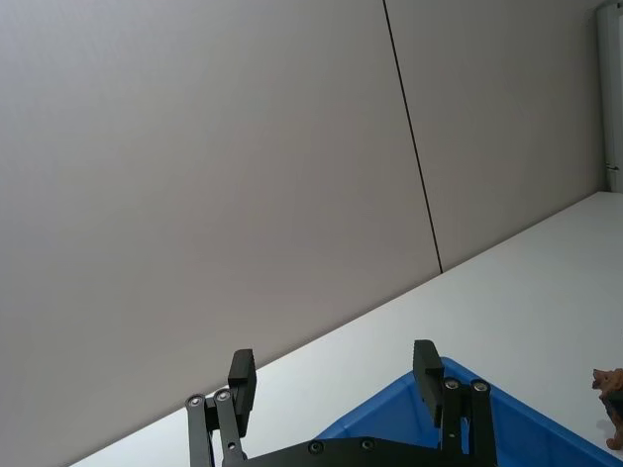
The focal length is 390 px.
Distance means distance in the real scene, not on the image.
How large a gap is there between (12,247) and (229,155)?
27.2cm

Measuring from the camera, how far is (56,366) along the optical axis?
0.483 meters

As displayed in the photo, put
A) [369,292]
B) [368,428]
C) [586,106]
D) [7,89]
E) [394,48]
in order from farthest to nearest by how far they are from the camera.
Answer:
[586,106]
[369,292]
[394,48]
[7,89]
[368,428]

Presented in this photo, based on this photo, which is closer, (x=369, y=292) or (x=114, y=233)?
(x=114, y=233)

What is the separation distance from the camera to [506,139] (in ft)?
2.226

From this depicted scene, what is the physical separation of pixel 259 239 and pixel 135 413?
28.8cm

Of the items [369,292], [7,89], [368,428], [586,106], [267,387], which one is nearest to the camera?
[368,428]

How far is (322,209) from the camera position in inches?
22.89

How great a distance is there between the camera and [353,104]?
0.566 meters

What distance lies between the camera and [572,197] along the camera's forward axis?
0.770m

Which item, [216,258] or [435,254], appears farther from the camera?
[435,254]

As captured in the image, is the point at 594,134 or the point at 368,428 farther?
the point at 594,134

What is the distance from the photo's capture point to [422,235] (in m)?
0.661

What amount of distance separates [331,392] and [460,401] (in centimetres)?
36.5

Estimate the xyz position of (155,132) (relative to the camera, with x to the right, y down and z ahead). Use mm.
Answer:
(-191, -125, 476)

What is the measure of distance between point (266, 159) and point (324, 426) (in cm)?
34.2

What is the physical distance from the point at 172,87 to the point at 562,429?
516 millimetres

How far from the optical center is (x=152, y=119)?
18.57 inches

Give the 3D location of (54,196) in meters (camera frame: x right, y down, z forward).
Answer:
(-0.298, -0.043, 0.450)

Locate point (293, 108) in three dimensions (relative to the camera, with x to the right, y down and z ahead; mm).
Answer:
(-24, -173, 534)

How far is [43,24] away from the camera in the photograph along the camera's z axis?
41.4cm

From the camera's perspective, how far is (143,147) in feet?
1.557

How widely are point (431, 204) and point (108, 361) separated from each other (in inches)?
20.99
